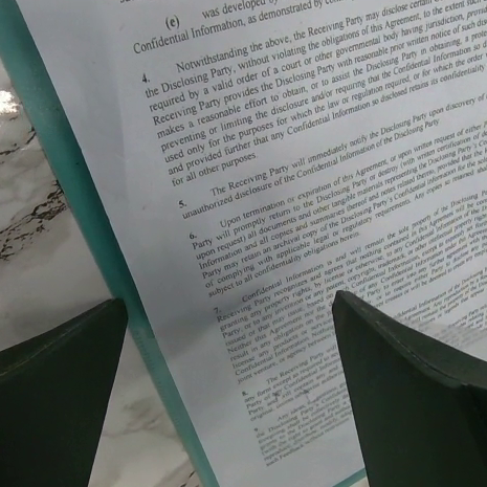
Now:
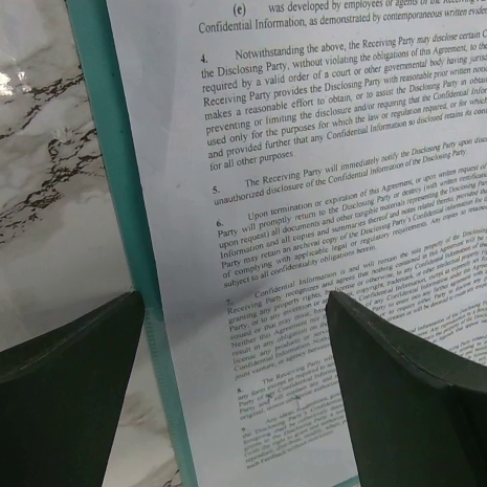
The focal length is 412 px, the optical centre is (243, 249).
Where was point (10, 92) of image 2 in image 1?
[15, 109]
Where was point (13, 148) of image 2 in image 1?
[18, 162]
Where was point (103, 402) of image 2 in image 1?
on the gripper
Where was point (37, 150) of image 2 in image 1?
[41, 164]
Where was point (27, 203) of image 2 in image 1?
[34, 215]
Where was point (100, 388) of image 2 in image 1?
on the gripper
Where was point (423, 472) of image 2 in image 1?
on the gripper
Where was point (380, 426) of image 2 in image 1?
on the gripper
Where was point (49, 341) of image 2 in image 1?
on the gripper
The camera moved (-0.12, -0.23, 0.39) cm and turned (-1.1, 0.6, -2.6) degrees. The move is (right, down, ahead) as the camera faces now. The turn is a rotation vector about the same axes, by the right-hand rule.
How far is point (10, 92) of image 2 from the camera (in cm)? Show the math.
Match in image 1: (15, 109)
Lens distortion: small
With the camera's turn undone = (15, 109) rotated by (1.1, -0.6, 2.6) degrees = (15, 89)
Parallax in x = 15 - 10 = 5 px, too small to triangulate
Depth by eye: about 11.5 cm
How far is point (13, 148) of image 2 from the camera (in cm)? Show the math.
Match in image 1: (18, 162)
Lens distortion: small
With the camera's turn undone = (18, 162) rotated by (1.1, -0.6, 2.6) degrees = (16, 143)
Parallax in y = 143 - 148 = -5 px, too small to triangulate
Depth by eye: about 12.0 cm
